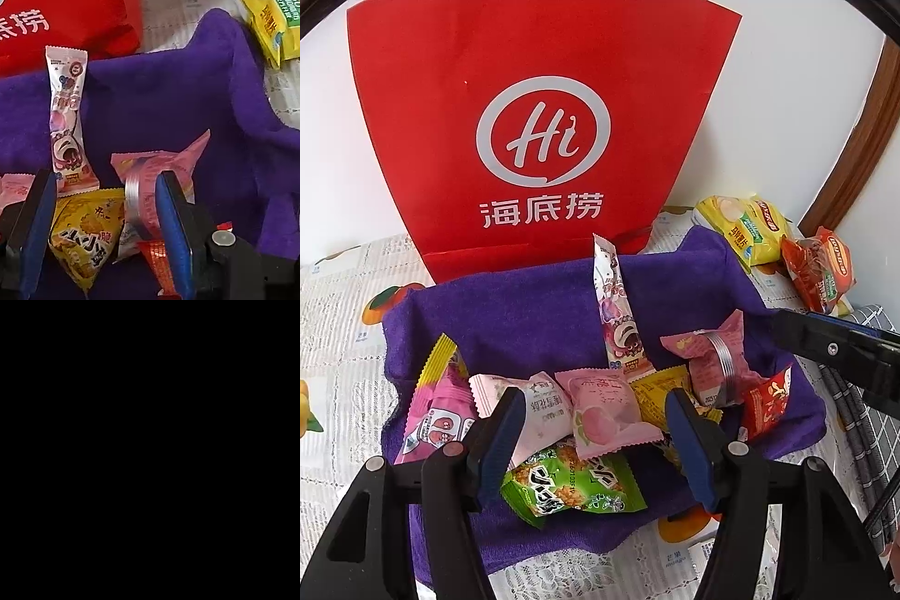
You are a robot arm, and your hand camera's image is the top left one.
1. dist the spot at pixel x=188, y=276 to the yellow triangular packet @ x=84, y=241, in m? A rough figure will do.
0.13 meters.
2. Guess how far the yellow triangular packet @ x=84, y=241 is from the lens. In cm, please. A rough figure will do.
19 centimeters.
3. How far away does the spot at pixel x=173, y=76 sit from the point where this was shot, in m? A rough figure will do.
0.26 meters.
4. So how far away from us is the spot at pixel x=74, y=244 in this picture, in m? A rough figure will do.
0.18 meters.
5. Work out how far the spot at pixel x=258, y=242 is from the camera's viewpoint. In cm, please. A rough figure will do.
21 centimeters.
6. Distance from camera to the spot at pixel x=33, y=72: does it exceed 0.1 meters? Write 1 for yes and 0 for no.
1
